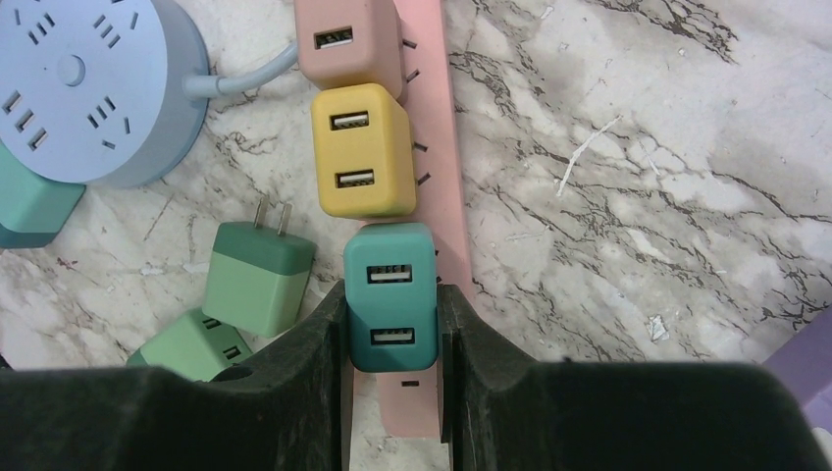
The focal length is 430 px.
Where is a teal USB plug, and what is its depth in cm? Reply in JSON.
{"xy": [389, 252], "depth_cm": 11.6}
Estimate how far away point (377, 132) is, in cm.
12.9
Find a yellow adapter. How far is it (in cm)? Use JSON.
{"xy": [359, 118], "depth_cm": 13.1}
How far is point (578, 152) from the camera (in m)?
0.187
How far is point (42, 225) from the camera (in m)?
0.228
